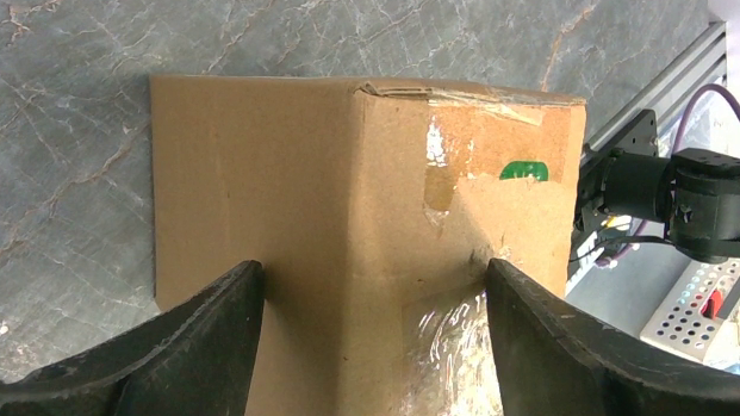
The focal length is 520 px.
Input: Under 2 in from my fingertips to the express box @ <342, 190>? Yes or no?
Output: Yes
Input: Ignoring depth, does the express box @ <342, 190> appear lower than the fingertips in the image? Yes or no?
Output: No
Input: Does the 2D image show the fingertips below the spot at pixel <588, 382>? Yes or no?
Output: No
